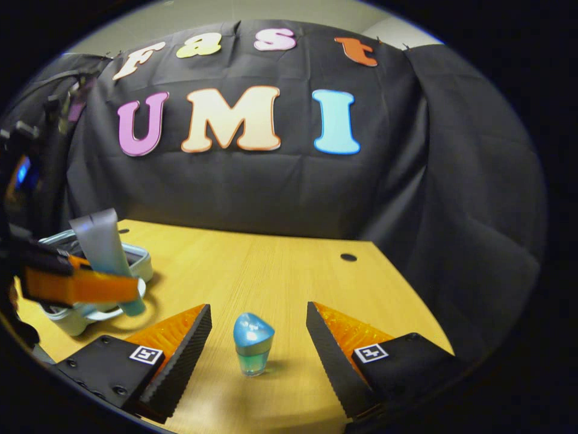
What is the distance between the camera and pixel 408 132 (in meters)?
0.669

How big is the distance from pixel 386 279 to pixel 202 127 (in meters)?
0.838

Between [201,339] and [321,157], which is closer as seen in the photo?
[201,339]

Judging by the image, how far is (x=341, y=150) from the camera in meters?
0.663

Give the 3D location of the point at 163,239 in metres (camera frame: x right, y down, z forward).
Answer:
(-0.453, 0.090, 0.589)

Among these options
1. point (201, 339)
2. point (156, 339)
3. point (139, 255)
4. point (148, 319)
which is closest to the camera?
point (156, 339)

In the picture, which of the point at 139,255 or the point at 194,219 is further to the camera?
the point at 194,219

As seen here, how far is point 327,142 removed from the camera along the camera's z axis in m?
0.653

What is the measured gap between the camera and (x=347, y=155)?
66.4 centimetres

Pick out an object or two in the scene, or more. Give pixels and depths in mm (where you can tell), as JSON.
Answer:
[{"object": "matt wood-grain table", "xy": [261, 265], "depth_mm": 516}, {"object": "glossy translucent plastic bottle", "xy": [252, 345]}]

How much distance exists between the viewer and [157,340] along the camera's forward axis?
68 millimetres

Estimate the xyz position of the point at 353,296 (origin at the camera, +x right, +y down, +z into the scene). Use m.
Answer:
(0.159, 0.210, 0.405)

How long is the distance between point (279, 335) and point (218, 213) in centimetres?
56.5

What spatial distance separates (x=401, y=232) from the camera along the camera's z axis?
79.4cm

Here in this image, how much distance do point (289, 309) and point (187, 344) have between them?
1.034 ft

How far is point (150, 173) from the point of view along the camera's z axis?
24.47 inches

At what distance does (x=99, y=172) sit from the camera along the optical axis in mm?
574

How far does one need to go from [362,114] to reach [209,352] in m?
0.928
